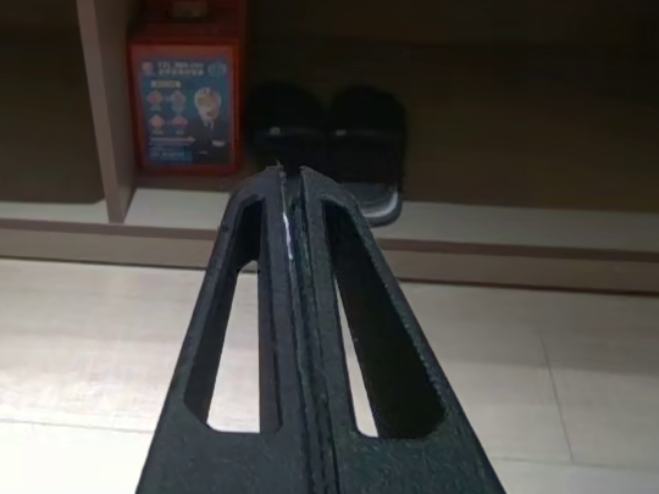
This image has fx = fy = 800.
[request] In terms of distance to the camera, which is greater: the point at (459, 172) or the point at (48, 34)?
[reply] The point at (48, 34).
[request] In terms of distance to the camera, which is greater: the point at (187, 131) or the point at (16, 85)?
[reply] The point at (16, 85).
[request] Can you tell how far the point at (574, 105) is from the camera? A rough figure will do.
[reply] 1.2 meters.
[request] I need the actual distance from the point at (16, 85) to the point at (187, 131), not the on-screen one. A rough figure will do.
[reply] 0.3 meters.
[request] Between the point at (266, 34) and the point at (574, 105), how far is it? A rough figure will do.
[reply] 0.5 meters.
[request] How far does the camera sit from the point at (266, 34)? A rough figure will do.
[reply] 1.3 meters.
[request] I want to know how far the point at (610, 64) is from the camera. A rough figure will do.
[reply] 1.3 meters.
